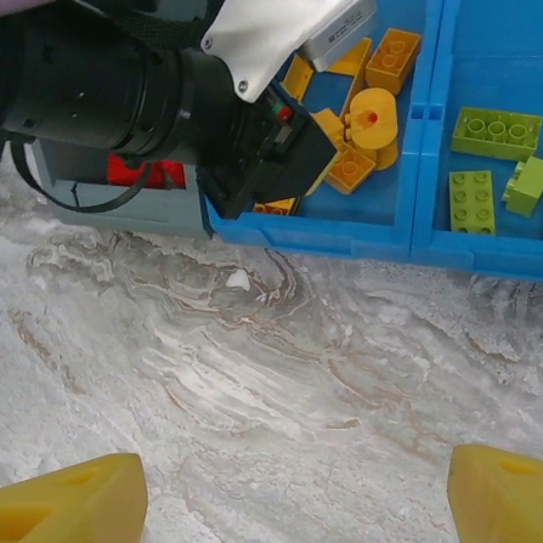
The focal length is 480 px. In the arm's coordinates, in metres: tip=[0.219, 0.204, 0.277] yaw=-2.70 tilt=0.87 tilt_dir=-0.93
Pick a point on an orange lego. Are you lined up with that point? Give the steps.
Orange lego: at (390, 66)
Going straight down, the gripper lands at: (382, 487)
Gap right in the image ≈ 0.042 m
Gap up in the image ≈ 0.336 m
Image right, in the arm's axes = (cos(yaw), sin(yaw)) = (cos(-2.70), sin(-2.70)) = (-0.904, -0.427)
Image up, in the arm's axes = (-sin(yaw), cos(yaw)) = (0.427, -0.904)
Move = gap right × image right + gap up × image up = 0.042 × (-0.904, -0.427) + 0.336 × (0.427, -0.904) = (0.106, -0.322) m
New position = tip + move = (0.219, 0.204) + (0.106, -0.322) = (0.325, -0.118) m
Length of the move = √(0.106² + (-0.322)²) = 0.339 m
Lined up (within 0.02 m)? 0.339 ≥ 0.02, so no
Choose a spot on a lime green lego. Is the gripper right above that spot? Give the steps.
Lime green lego: at (485, 133)
Going straight down, the gripper lands at: (382, 487)
Gap right in the image ≈ 0.110 m
Gap up in the image ≈ 0.265 m
Image right, in the arm's axes = (cos(yaw), sin(yaw)) = (cos(-2.70), sin(-2.70)) = (-0.904, -0.427)
Image up, in the arm's axes = (-sin(yaw), cos(yaw)) = (0.427, -0.904)
Move = gap right × image right + gap up × image up = 0.110 × (-0.904, -0.427) + 0.265 × (0.427, -0.904) = (0.014, -0.287) m
New position = tip + move = (0.219, 0.204) + (0.014, -0.287) = (0.233, -0.083) m
Length of the move = √(0.014² + (-0.287)²) = 0.287 m
Lined up (within 0.02 m)? 0.287 ≥ 0.02, so no
